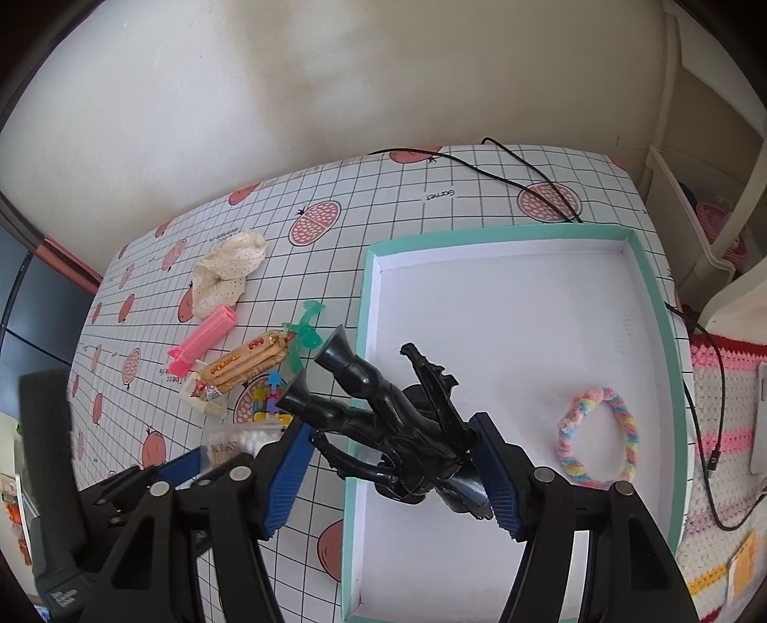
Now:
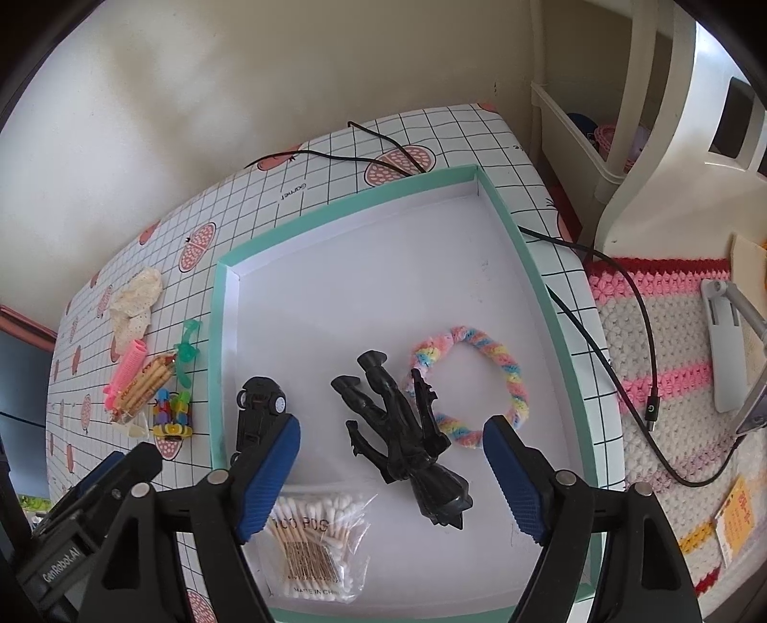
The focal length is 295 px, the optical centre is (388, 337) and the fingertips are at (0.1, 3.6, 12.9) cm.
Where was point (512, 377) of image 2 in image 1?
[633, 446]
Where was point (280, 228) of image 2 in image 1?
[435, 233]
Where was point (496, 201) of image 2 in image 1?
[644, 266]
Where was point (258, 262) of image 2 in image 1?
[405, 261]
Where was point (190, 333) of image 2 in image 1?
[310, 316]
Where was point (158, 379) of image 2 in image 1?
[269, 359]
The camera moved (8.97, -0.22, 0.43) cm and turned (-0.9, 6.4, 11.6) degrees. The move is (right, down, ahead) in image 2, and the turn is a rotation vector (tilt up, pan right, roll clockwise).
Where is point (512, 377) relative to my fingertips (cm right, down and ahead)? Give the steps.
Match in image 1: (633, 446)
Lens distortion: too large to triangulate
Depth by eye ≈ 14.5 cm
Right of the camera ≈ 6.5 cm
Down from the camera ≈ 2.1 cm
Offset = (right, down, depth) - fingertips = (6.5, 2.1, 14.5) - (0.1, 3.6, 12.9) = (6.4, -1.5, 1.6) cm
Between the fingers? no
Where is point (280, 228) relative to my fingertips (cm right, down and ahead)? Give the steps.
Match in image 1: (435, 233)
Lens distortion: too large to triangulate
Depth by eye ≈ 20.9 cm
Right of the camera ≈ -8.5 cm
Down from the camera ≈ -8.5 cm
Offset = (right, down, depth) - fingertips = (-8.5, -8.5, 20.9) - (0.1, 3.6, 12.9) = (-8.6, -12.1, 8.0) cm
Between the fingers? no
